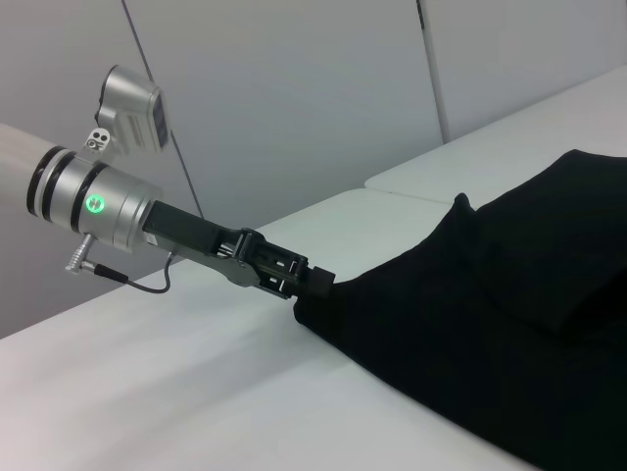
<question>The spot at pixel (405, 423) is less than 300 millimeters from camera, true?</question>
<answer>nope</answer>
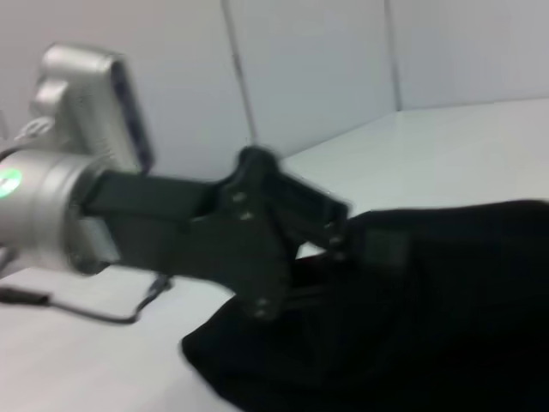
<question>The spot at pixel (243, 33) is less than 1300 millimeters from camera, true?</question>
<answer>yep</answer>
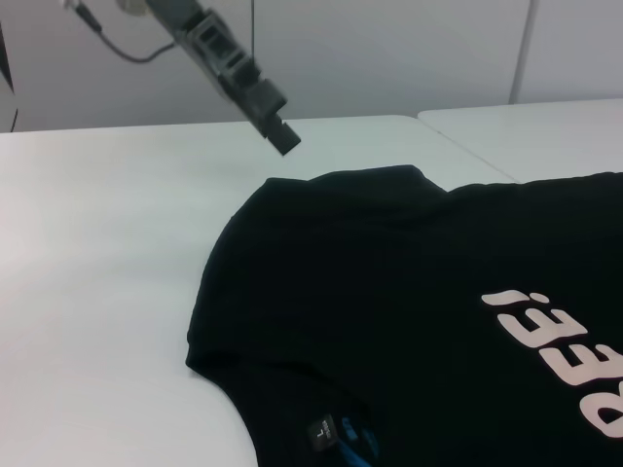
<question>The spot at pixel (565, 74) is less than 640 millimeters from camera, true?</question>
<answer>nope</answer>
